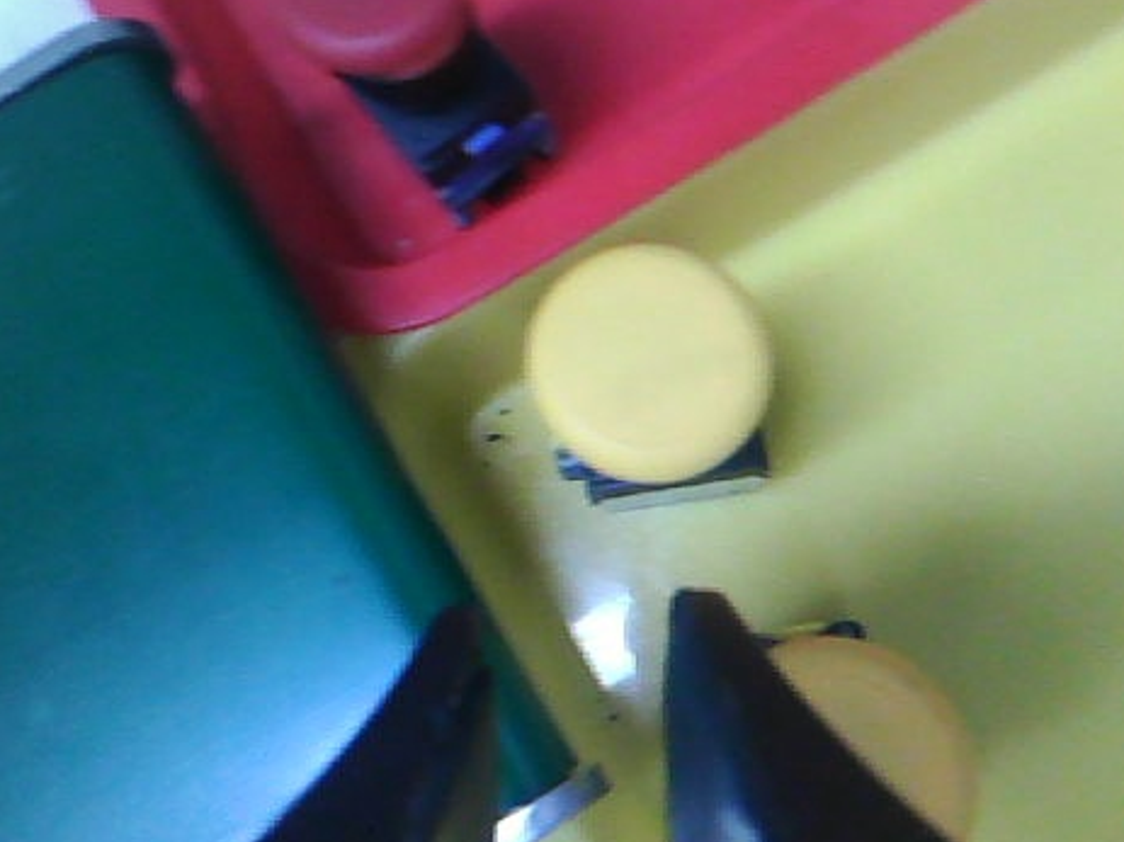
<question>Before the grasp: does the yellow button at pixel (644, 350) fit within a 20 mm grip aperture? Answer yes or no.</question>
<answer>No</answer>
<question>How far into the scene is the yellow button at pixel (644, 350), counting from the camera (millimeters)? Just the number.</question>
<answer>186</answer>
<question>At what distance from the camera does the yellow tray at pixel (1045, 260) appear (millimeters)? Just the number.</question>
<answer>260</answer>
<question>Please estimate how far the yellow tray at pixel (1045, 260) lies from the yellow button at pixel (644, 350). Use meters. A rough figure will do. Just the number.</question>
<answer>0.12</answer>
